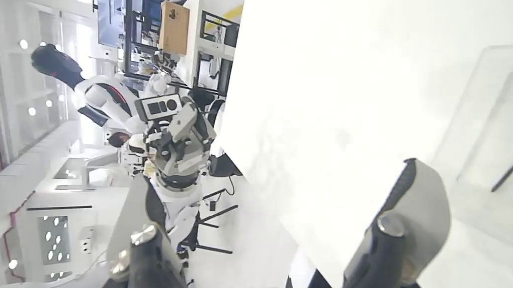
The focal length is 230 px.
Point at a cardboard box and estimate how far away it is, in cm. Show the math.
Pixel: (175, 16)
Endpoints: (171, 52), (175, 4)
Span in the image = √((175 − 171)² + (52 − 4)²) = 48 px
Physical span ≈ 28.4 cm
Distance from the camera = focal length × physical span ÷ span in the image = 230 × 28.4 ÷ 48 = 136.1 cm
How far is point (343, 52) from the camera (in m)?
0.29
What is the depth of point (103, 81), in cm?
148.0
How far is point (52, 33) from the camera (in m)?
4.26
